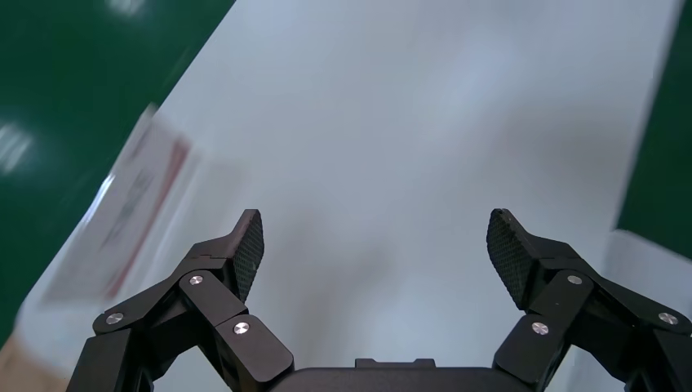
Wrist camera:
Guess how far pixel (x=200, y=74) is from the lens. Answer in a sentence.
It's about 45.1cm away.
Given pixel (x=54, y=336) and pixel (x=134, y=71), return the one farther from the camera. Tell me briefly.
pixel (x=134, y=71)
Pixel (x=438, y=277) closer than 60cm to the lens? True or false?
true
What distance separates pixel (x=454, y=252) from the camera? Answer in a sentence.
That's 44.4cm.
What is the distance between pixel (x=369, y=169) and pixel (x=454, y=252), measured point to point? Answer in a sentence.
I get 15.0cm.
